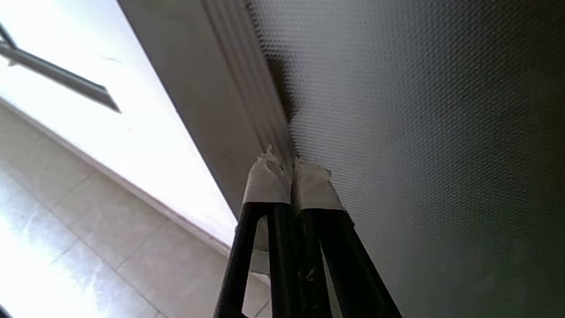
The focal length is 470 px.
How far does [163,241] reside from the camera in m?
1.784

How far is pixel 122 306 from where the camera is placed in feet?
5.370

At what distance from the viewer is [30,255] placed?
1.968 meters

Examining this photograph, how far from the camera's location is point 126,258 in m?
1.782

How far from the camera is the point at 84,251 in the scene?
73.92 inches

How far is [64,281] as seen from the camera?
180.7 centimetres

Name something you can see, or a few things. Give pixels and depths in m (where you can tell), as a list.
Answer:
- door (475, 145)
- pale tiled floor (70, 219): 2.026 m

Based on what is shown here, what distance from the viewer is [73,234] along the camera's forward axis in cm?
195.4

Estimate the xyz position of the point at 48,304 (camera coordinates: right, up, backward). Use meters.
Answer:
(-0.918, -0.566, -1.753)

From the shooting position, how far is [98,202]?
6.686 feet
